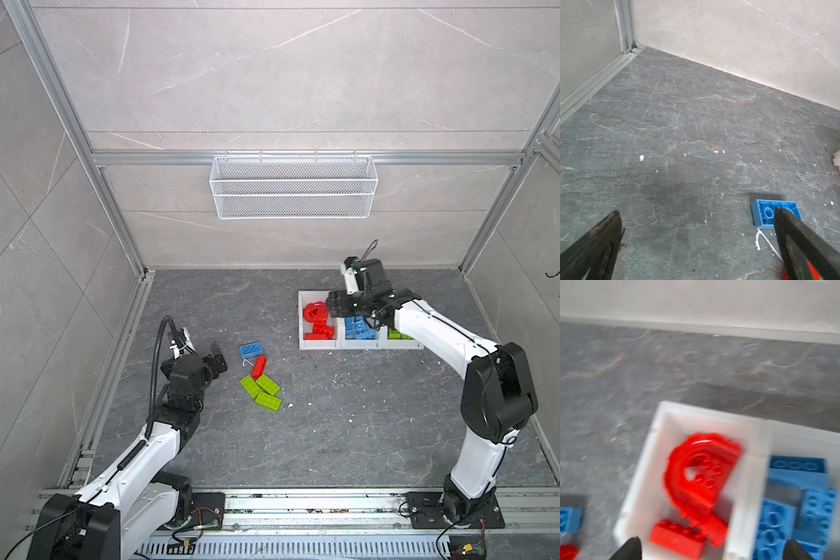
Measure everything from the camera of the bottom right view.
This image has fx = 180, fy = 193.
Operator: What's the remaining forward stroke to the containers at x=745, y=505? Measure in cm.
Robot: 6cm more.
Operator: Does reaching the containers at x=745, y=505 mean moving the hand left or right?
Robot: That's right.
